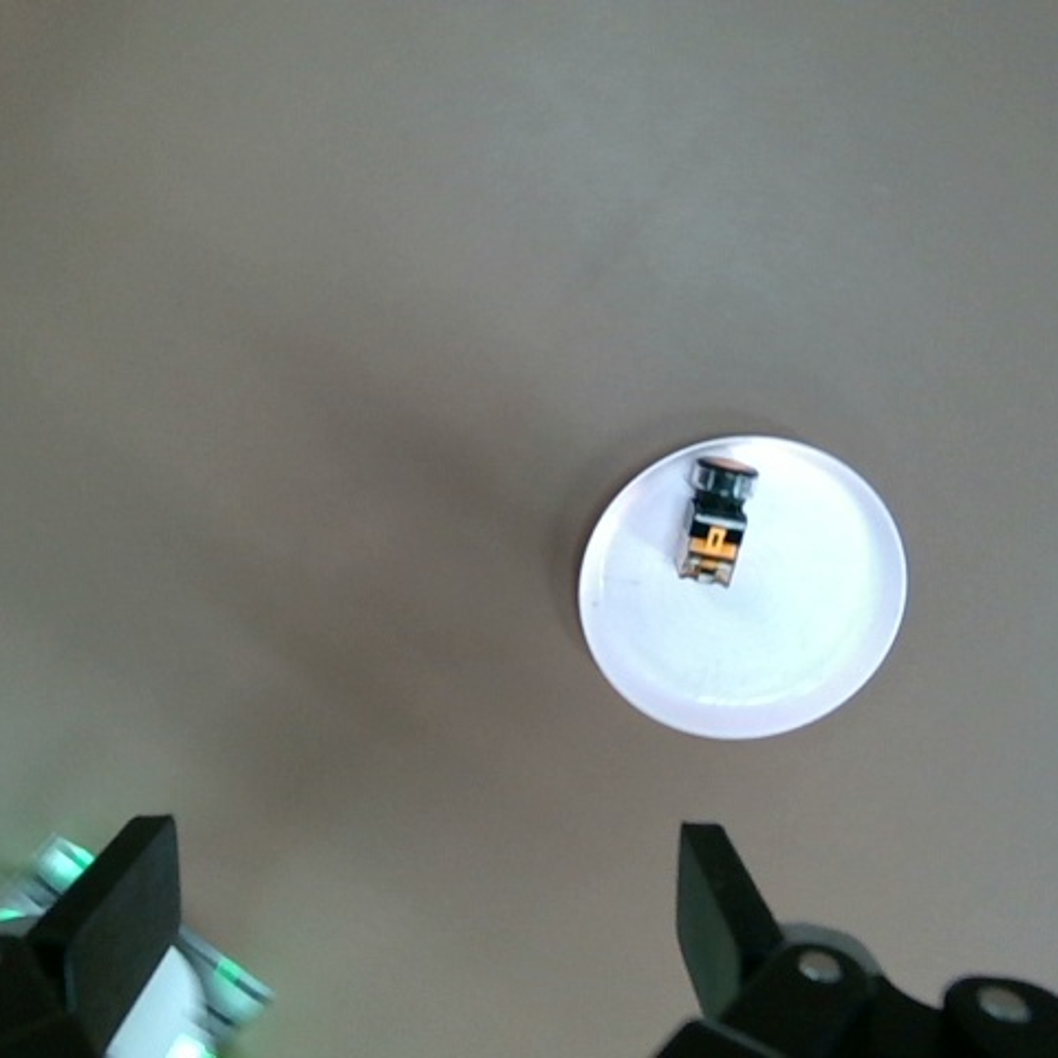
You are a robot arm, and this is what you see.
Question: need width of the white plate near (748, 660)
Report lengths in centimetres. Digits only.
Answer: 18.7

